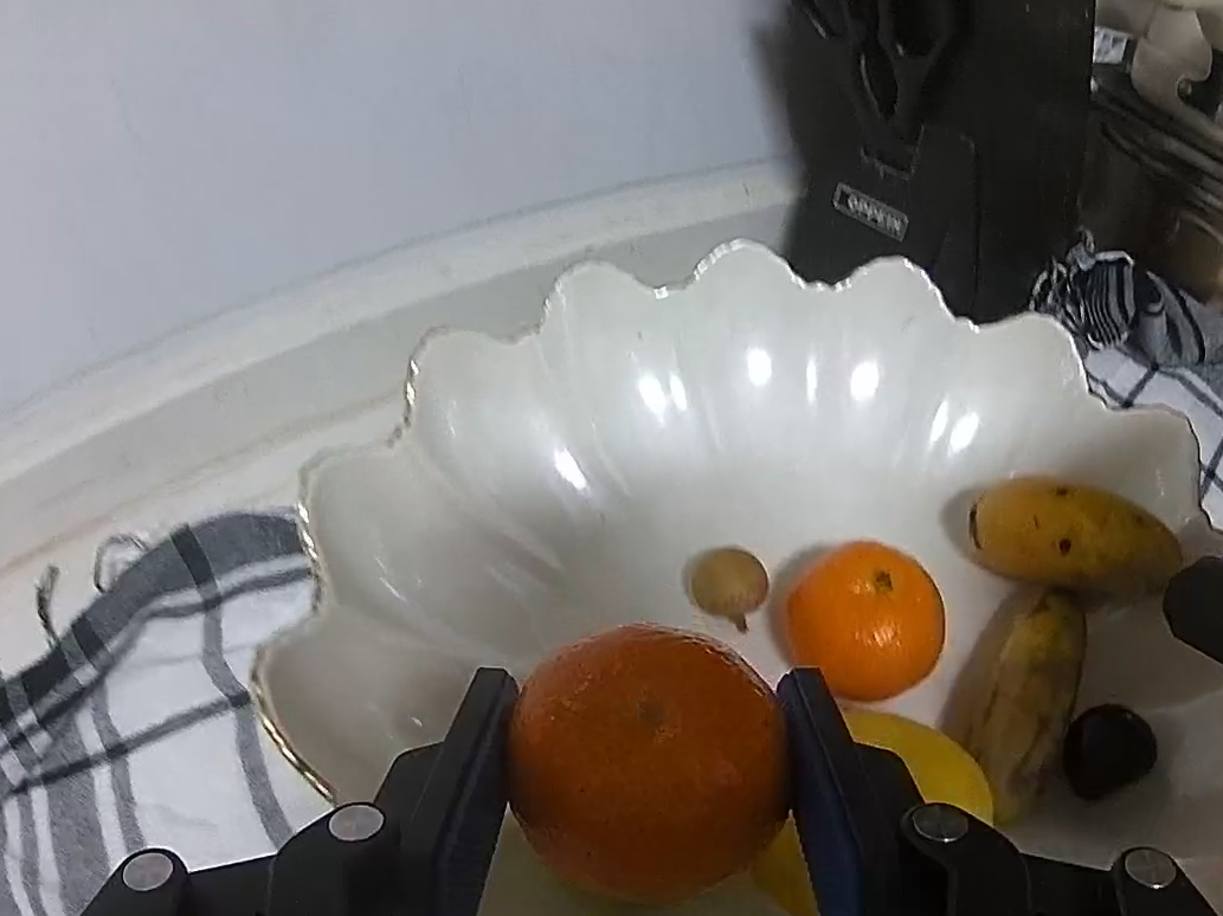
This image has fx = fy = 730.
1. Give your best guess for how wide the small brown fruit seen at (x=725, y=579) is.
2.7 cm.
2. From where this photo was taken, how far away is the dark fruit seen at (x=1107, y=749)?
16.7 cm.
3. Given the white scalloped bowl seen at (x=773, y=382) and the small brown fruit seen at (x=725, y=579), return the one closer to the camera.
The small brown fruit.
